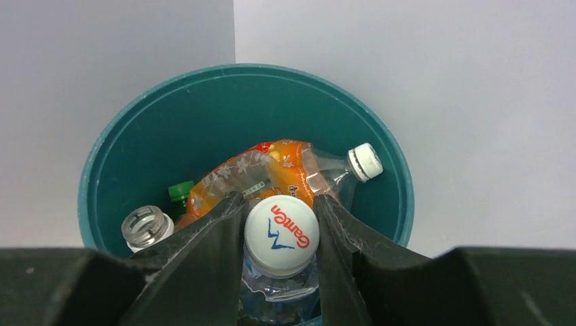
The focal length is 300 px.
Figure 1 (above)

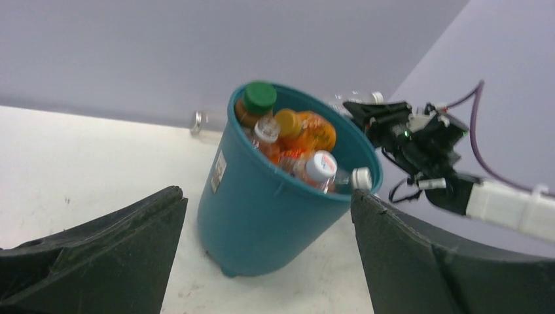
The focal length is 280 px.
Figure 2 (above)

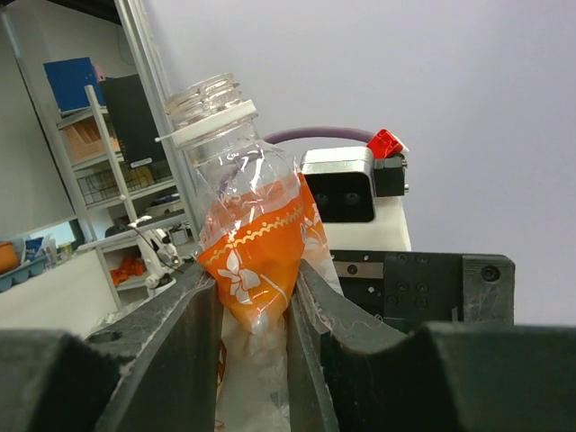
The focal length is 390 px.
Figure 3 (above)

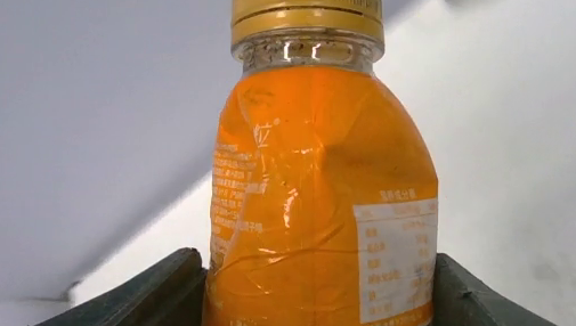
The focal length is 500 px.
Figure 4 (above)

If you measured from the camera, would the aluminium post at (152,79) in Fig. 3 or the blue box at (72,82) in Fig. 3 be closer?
aluminium post
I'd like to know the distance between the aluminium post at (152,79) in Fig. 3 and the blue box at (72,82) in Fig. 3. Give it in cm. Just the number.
257.1
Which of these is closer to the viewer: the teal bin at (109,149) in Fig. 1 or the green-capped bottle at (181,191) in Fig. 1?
teal bin
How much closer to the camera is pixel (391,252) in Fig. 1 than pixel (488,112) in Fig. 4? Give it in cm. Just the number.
30.7
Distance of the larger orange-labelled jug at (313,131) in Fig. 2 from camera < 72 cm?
yes
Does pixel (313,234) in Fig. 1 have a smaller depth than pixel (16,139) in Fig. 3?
yes
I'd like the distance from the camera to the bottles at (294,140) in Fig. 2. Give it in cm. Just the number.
39.9
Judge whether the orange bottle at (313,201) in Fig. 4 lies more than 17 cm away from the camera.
no
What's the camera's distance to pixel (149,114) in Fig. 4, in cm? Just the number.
46.6
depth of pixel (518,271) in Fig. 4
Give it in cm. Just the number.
32.9
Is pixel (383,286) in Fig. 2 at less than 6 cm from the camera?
no
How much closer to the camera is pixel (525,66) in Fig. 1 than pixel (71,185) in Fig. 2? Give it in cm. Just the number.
26.9
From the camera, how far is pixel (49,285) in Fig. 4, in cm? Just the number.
61.7
